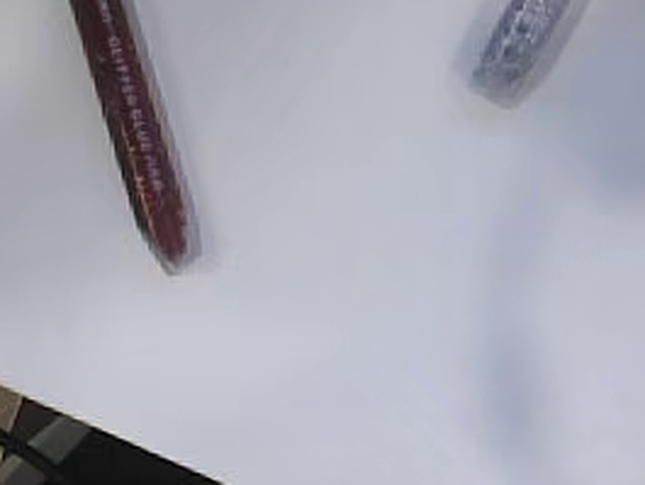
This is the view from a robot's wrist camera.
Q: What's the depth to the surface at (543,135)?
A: That's 335 millimeters.
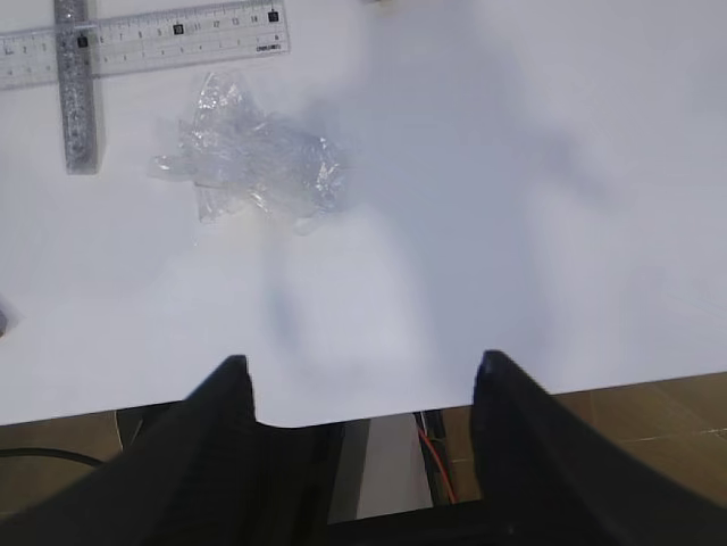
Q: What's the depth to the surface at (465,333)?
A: That's 306 millimeters.
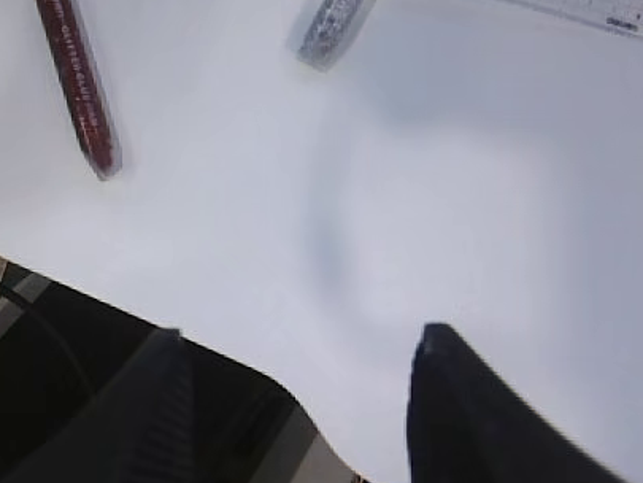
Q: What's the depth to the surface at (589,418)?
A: That's 337 millimeters.
